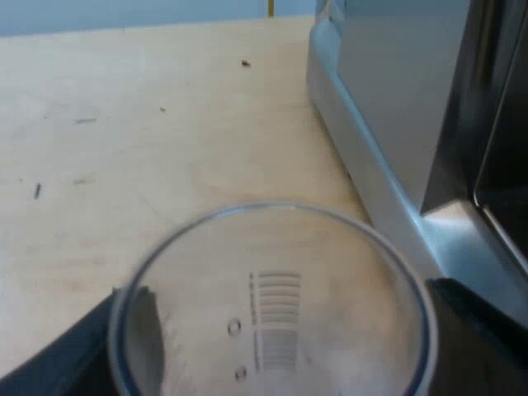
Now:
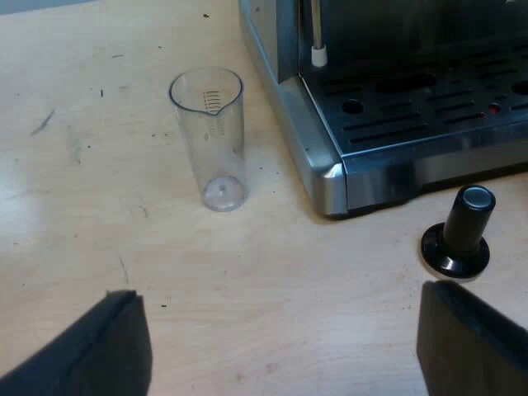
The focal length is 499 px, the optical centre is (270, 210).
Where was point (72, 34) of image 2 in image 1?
[20, 78]
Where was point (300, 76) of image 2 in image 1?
[478, 204]
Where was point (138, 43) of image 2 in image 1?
[127, 100]
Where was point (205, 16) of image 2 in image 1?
[245, 64]
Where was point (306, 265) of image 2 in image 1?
out of view
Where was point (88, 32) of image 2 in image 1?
[48, 77]
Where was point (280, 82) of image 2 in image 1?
[425, 211]
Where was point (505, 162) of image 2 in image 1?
out of view
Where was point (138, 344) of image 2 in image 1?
on the gripper
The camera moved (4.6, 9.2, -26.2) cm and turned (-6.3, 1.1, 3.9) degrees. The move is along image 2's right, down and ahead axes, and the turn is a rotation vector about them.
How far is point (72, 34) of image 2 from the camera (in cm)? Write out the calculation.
Same point in image 1: (20, 78)
Lens distortion: small
Without the rotation = (20, 78) rotated by (6.3, -1.1, -3.9) degrees = (-12, 34)
Disparity in x = -12 − 72 = -84 px
Pixels from centre = -12 − 270 = -282 px
Depth = (focal length × move right − pixels from centre × move ahead) / disparity = (499 × 4.6 − (-282) × (-26.2)) / (-84) = (2295.4 − 7388.4) / (-84) = -5093 / (-84) = 60.6 cm
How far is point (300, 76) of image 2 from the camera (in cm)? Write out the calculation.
Same point in image 1: (478, 204)
Lens distortion: small
Without the rotation = (478, 204) rotated by (6.3, -1.1, -3.9) degrees = (466, 135)
Disparity in x = 466 − 300 = 166 px
Pixels from centre = 466 − 270 = 196 px
Depth = (focal length × move right − pixels from centre × move ahead) / disparity = (499 × 4.6 − 196 × (-26.2)) / 166 = (2295.4 − (-5135.2)) / 166 = 7430.6 / 166 = 44.8 cm
